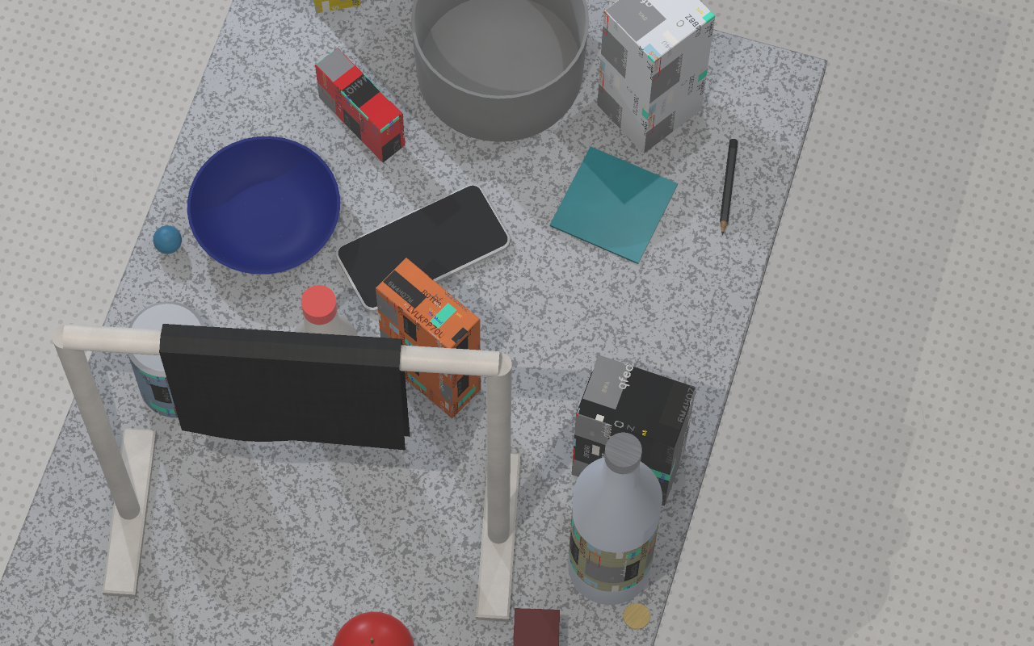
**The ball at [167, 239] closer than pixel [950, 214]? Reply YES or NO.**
YES

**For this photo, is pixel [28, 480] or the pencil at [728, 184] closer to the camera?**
pencil at [728, 184]

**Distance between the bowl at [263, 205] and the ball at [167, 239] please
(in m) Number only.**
0.10

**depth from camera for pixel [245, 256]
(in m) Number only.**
2.63

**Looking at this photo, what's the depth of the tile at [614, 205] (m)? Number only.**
2.66

